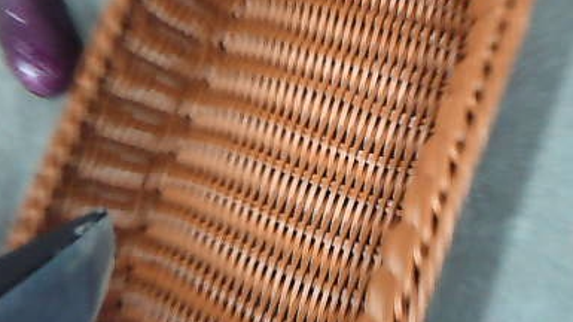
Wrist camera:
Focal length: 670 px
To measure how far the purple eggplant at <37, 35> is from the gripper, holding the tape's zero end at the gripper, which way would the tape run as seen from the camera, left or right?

left

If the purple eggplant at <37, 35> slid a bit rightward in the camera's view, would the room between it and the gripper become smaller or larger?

smaller

